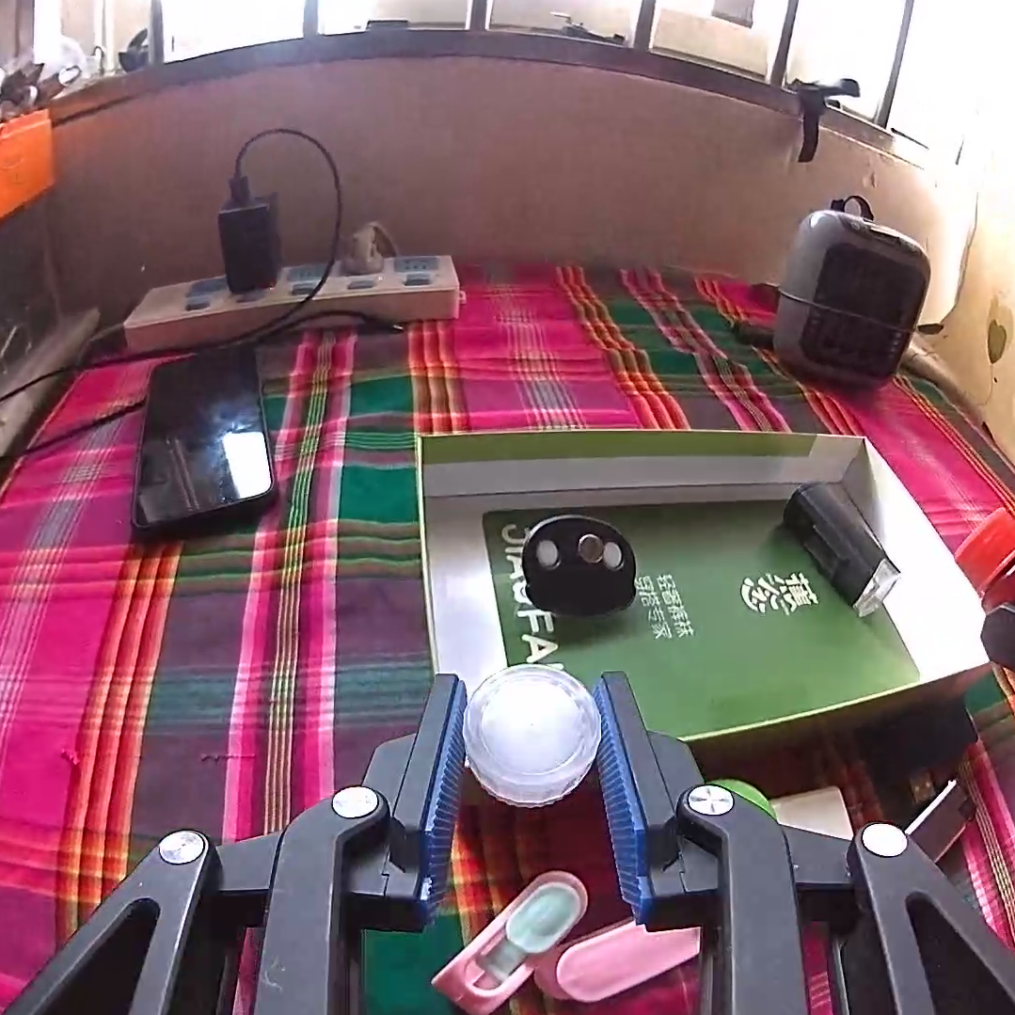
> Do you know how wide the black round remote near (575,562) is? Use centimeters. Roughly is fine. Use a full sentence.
The estimated width of the black round remote near (575,562) is 4 cm.
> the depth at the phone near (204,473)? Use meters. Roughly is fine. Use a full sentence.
The camera sees the phone near (204,473) at a depth of 0.25 m.
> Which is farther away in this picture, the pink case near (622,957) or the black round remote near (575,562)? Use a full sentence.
Between the pink case near (622,957) and the black round remote near (575,562), the greater distance from the camera belongs to the black round remote.
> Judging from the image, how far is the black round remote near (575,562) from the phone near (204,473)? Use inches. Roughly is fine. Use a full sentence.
The black round remote near (575,562) and the phone near (204,473) sit about 7 in from each other.
